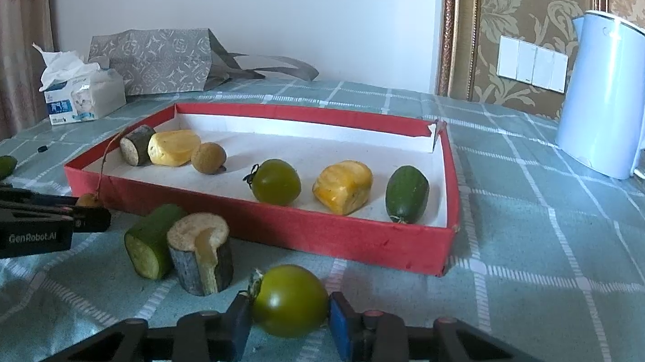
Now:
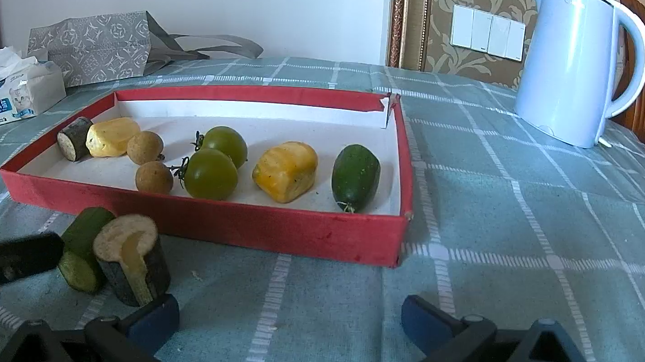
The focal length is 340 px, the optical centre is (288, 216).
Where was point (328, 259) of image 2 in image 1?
[379, 266]
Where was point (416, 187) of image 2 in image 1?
[460, 209]
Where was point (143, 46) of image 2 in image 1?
[204, 62]
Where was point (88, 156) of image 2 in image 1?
[149, 162]
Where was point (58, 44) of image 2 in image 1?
[119, 53]
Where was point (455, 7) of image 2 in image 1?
[502, 38]
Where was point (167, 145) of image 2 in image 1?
[229, 157]
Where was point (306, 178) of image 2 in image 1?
[362, 194]
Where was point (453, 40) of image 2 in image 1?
[499, 71]
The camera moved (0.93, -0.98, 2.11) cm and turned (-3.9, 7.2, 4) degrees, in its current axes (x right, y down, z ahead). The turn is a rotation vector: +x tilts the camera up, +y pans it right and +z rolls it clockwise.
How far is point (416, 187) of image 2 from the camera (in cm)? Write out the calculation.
Same point in image 1: (460, 209)
Lens distortion: too large to triangulate
Depth ≈ 24.3 cm
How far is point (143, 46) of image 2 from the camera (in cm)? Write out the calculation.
Same point in image 1: (204, 62)
Lens distortion: too large to triangulate
Depth ≈ 47.7 cm
